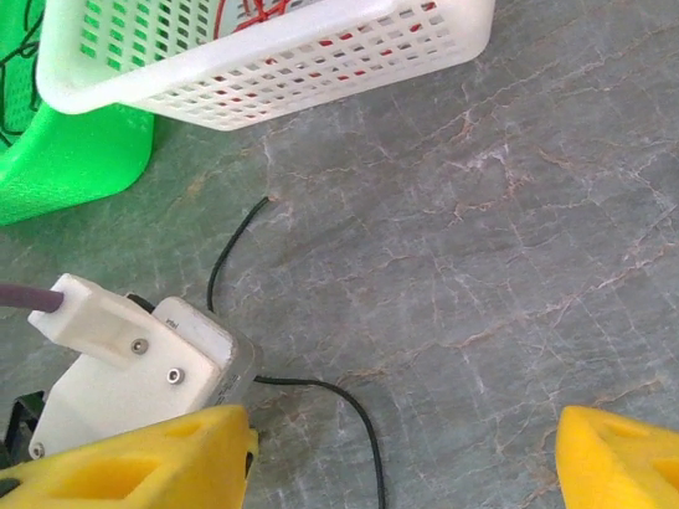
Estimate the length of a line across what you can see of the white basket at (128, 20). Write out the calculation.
Actual span ≈ 24.2 cm
Opposite edges: (41, 41), (487, 41)
Span in pixels = 487 − 41 = 446 px
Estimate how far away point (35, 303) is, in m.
0.15
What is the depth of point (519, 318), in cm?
24.2
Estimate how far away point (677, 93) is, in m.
0.24
